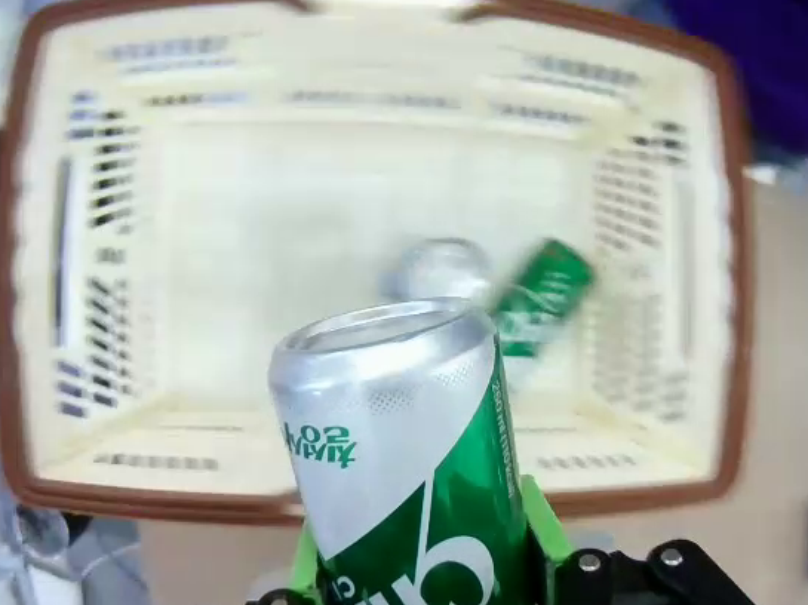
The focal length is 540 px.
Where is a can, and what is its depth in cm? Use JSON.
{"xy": [390, 392], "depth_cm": 9.5}
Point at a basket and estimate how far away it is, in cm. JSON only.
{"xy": [226, 159], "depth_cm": 39.9}
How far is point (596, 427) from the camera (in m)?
0.390
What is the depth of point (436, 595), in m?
0.104
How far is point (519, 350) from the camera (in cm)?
39.0
